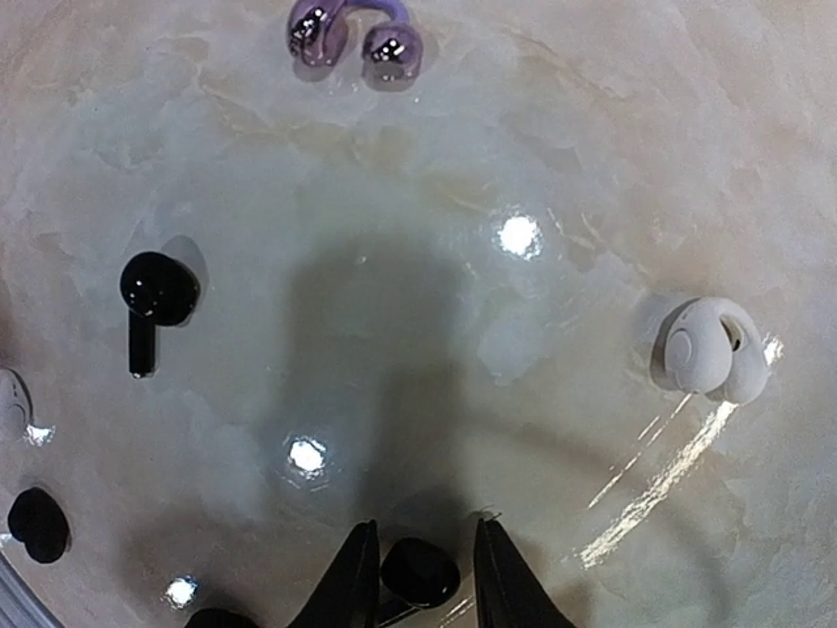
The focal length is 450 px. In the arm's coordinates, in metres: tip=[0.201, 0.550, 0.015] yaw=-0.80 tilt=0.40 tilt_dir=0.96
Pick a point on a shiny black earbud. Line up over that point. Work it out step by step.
Shiny black earbud: pixel (420, 575)
Where the gripper would land: (425, 542)
Offset right in the picture ≈ -0.001 m
Offset up in the picture ≈ -0.006 m
Picture right, in the arm's axes = (cos(yaw), sin(yaw)) = (cos(-0.80), sin(-0.80)) = (0.697, -0.717)
Picture up, in the arm's axes = (-sin(yaw), cos(yaw)) = (0.717, 0.697)
Move = offset right × picture right + offset up × picture up = -0.001 × (0.697, -0.717) + (-0.006) × (0.717, 0.697) = (-0.005, -0.003) m
Goal = tip + move = (0.201, 0.550) + (-0.005, -0.003) = (0.196, 0.547) m
Length of the move = √((-0.005)² + (-0.003)²) = 0.006 m
Lined up before the move (within 0.02 m)? 0.006 < 0.02, so yes
